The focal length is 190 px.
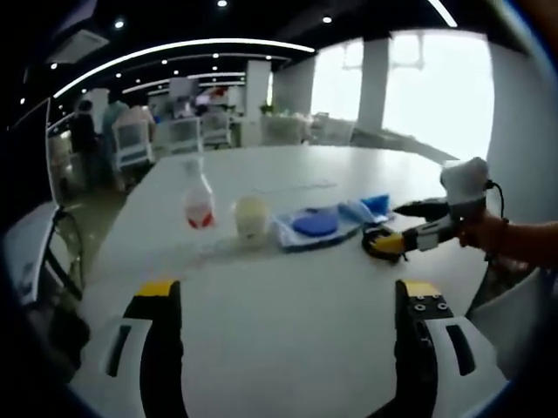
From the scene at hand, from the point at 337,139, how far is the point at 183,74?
18.421ft

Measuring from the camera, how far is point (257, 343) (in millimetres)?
185

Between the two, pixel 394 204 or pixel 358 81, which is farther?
pixel 358 81

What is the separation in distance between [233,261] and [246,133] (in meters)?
2.933

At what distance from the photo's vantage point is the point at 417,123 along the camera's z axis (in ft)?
6.057

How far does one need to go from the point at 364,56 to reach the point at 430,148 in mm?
2031

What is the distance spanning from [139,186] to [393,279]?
32.65 inches

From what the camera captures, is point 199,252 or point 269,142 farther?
point 269,142

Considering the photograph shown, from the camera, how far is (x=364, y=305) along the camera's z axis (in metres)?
0.240

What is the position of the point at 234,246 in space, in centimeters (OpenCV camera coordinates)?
(-10.2, 8.1, 34.4)

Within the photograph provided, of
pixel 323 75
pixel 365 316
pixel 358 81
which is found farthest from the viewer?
pixel 323 75

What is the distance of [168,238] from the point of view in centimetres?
33.9

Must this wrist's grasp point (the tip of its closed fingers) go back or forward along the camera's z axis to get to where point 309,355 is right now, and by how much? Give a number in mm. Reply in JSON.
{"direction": "forward", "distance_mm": 49}

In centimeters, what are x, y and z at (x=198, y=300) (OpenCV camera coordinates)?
(-13.2, 14.5, 22.9)

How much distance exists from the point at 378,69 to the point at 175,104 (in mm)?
3368

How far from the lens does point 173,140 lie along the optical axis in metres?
1.955

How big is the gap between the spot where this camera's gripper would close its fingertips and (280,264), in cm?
19.8

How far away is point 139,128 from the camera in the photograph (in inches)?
59.08

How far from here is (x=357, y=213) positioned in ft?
1.390

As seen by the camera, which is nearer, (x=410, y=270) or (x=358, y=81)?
(x=410, y=270)

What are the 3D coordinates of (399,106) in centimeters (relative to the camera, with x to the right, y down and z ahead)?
(163.2, -140.9, 202.7)

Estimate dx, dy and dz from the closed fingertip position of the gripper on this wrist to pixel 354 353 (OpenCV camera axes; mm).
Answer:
(91, 144, 46)

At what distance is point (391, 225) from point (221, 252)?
0.420 meters

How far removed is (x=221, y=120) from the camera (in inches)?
102.27

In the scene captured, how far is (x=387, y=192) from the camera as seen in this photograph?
2.062 ft

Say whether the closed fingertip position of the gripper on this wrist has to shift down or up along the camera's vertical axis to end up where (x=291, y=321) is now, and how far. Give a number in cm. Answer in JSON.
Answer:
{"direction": "down", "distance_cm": 11.1}

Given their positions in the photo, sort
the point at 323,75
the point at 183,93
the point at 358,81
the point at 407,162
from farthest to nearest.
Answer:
1. the point at 323,75
2. the point at 358,81
3. the point at 183,93
4. the point at 407,162
